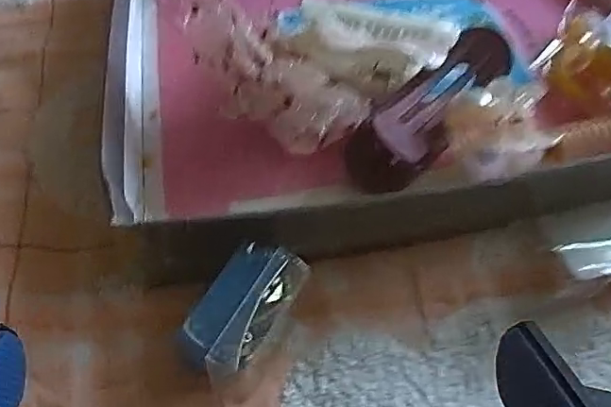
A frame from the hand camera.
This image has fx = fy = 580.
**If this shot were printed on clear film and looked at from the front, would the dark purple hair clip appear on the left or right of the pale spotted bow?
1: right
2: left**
1

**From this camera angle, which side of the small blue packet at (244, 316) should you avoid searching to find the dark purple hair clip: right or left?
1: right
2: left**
2

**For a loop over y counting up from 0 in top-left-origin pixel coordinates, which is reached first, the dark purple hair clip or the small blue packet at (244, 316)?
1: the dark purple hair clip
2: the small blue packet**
1

